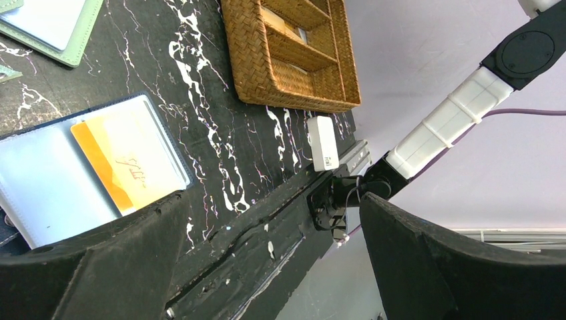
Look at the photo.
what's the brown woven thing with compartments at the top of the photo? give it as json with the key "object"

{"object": "basket"}

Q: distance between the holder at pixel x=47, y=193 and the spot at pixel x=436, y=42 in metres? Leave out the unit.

0.763

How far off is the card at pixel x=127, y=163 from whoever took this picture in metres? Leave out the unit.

0.235

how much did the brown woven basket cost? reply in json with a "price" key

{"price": "can't tell from the photo"}

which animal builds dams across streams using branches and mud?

beavers build dams out of branches and mud.

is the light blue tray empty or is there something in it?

it's not empty, there's a flat white and yellow-orange item lying in it.

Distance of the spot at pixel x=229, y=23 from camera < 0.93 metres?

Yes

